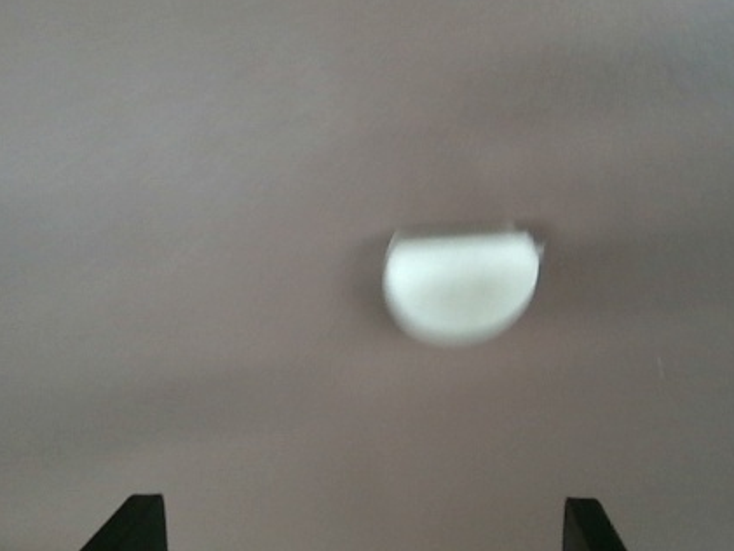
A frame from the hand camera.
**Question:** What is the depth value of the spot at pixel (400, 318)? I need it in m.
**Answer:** 0.313 metres

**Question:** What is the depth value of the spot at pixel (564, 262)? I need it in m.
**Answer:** 0.302 metres

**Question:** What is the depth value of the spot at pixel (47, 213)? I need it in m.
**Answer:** 0.309 metres

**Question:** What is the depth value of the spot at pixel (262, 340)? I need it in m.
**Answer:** 0.318 metres

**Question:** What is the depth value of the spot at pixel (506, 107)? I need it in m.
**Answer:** 0.287 metres

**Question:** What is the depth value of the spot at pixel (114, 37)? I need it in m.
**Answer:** 0.289 metres

